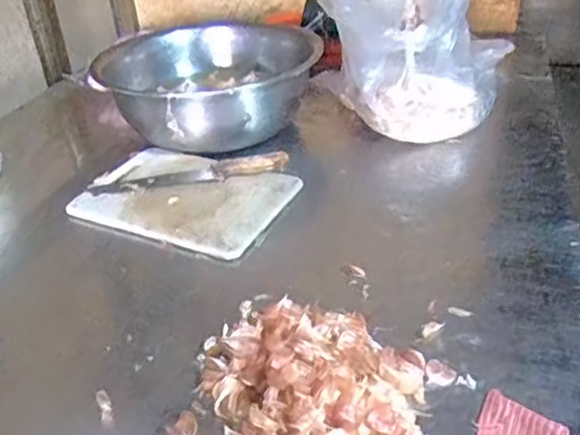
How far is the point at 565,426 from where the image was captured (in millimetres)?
590

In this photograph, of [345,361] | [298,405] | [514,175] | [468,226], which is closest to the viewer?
[298,405]

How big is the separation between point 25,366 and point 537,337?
0.624 metres

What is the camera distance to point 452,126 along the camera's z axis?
1.108 m

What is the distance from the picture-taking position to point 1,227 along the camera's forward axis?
3.266ft

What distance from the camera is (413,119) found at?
42.23 inches

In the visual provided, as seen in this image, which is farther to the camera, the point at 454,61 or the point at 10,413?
the point at 454,61

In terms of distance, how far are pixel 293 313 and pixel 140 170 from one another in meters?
0.507

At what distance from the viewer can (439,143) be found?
3.635 feet

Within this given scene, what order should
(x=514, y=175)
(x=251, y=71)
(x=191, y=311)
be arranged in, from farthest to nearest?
1. (x=251, y=71)
2. (x=514, y=175)
3. (x=191, y=311)

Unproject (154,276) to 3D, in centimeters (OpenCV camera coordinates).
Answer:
(-19.4, 8.5, 85.7)

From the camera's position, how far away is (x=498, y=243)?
852mm

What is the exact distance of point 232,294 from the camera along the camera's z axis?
0.805m

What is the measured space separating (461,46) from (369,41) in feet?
0.622

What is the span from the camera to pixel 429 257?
2.692 ft

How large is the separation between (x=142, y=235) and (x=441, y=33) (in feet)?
2.167

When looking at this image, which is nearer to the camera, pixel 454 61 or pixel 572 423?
pixel 572 423

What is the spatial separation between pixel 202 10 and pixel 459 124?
101.2 centimetres

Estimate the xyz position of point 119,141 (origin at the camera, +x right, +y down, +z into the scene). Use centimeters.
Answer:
(-41.7, -18.6, 145.5)

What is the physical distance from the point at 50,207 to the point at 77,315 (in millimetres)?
339

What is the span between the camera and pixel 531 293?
0.760m

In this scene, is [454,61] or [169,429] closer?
[169,429]

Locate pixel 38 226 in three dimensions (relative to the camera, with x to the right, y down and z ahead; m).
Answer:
(-0.425, 0.015, 1.008)
